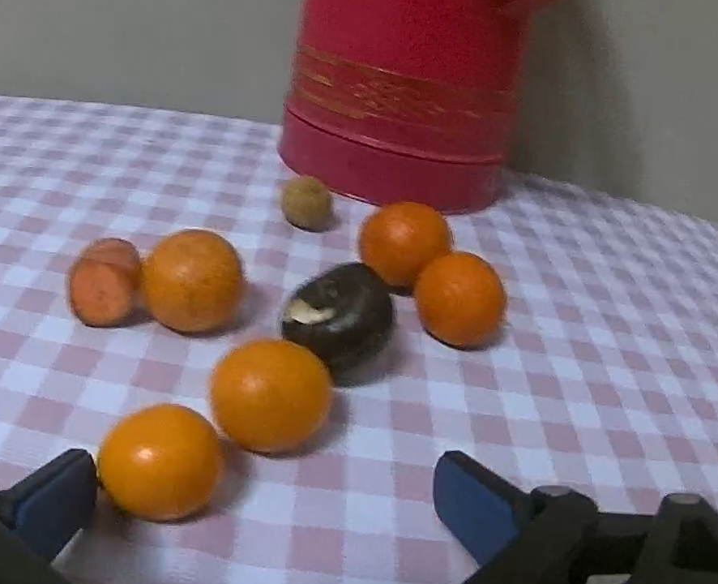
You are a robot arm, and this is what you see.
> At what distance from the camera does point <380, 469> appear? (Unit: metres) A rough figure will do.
~0.18 m
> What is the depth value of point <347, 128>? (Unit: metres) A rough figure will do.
~0.34 m
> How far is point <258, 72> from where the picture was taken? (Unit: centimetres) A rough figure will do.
~46 cm
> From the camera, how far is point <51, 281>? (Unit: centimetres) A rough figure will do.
~23 cm
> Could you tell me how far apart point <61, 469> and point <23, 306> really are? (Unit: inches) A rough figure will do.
~5 in
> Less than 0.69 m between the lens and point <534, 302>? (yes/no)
yes
